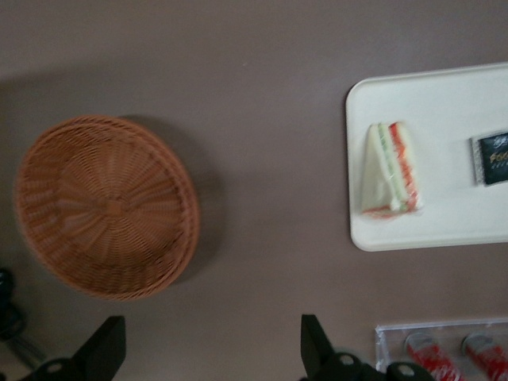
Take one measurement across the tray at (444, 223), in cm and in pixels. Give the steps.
True size: about 27.0 cm
Edge pixels: (425, 72), (433, 247)
Size in the image = sqrt((433 - 425)^2 + (247 - 72)^2) = 175 px
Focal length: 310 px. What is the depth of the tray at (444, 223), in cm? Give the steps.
Distance = focal length * true size / size in the image = 310 * 27.0 / 175 = 47.8 cm
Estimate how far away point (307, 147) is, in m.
0.48
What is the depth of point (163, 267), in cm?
49.6
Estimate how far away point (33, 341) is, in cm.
59.6
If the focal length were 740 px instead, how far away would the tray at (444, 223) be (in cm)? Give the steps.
Distance = focal length * true size / size in the image = 740 * 27.0 / 175 = 114.2 cm
